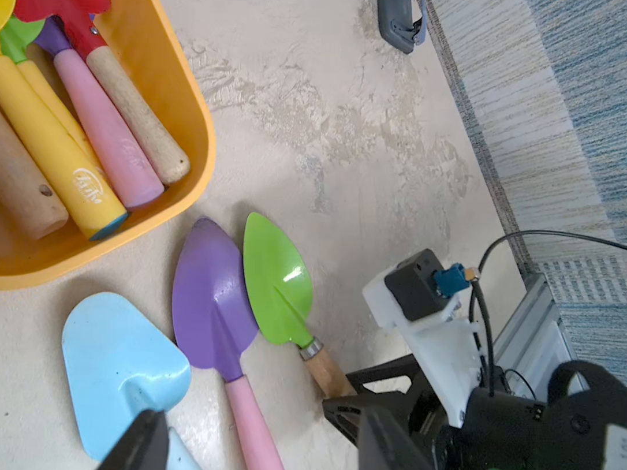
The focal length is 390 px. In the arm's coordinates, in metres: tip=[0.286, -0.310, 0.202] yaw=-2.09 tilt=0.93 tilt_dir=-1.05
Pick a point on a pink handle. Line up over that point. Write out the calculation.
Pink handle: pixel (265, 461)
Where the gripper would land: (106, 373)
Offset right in the picture: about 0.108 m
Offset up in the picture: about -0.058 m
Picture right, in the arm's axes = (cos(yaw), sin(yaw)) = (cos(-2.09), sin(-2.09)) = (-0.496, -0.868)
Picture up, in the arm's axes = (-sin(yaw), cos(yaw)) = (0.868, -0.496)
Move = offset right * picture right + offset up * picture up = 0.108 * (-0.496, -0.868) + (-0.058) * (0.868, -0.496) = (-0.104, -0.065) m
New position = tip + move = (0.286, -0.310) + (-0.104, -0.065) = (0.182, -0.375) m
Distance to move = sqrt((-0.104)^2 + (-0.065)^2) = 0.123 m
Lined up before the move (within 0.02 m)? 0.123 >= 0.02, so no
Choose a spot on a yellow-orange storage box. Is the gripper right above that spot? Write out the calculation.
Yellow-orange storage box: pixel (172, 70)
Where the gripper would land: (106, 373)
Offset right in the picture: about 0.010 m
Offset up in the picture: about 0.169 m
Picture right, in the arm's axes = (cos(yaw), sin(yaw)) = (cos(-2.09), sin(-2.09)) = (-0.496, -0.868)
Picture up, in the arm's axes = (-sin(yaw), cos(yaw)) = (0.868, -0.496)
Move = offset right * picture right + offset up * picture up = 0.010 * (-0.496, -0.868) + 0.169 * (0.868, -0.496) = (0.142, -0.093) m
New position = tip + move = (0.286, -0.310) + (0.142, -0.093) = (0.428, -0.403) m
Distance to move = sqrt(0.142^2 + (-0.093)^2) = 0.170 m
Lined up (within 0.02 m)? 0.170 >= 0.02, so no
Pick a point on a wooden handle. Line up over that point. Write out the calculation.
Wooden handle: pixel (327, 371)
Where the gripper would land: (106, 373)
Offset right in the picture: about 0.169 m
Offset up in the picture: about -0.007 m
Picture right, in the arm's axes = (cos(yaw), sin(yaw)) = (cos(-2.09), sin(-2.09)) = (-0.496, -0.868)
Picture up, in the arm's axes = (-sin(yaw), cos(yaw)) = (0.868, -0.496)
Move = offset right * picture right + offset up * picture up = 0.169 * (-0.496, -0.868) + (-0.007) * (0.868, -0.496) = (-0.090, -0.143) m
New position = tip + move = (0.286, -0.310) + (-0.090, -0.143) = (0.196, -0.453) m
Distance to move = sqrt((-0.090)^2 + (-0.143)^2) = 0.169 m
Lined up before the move (within 0.02 m)? 0.169 >= 0.02, so no
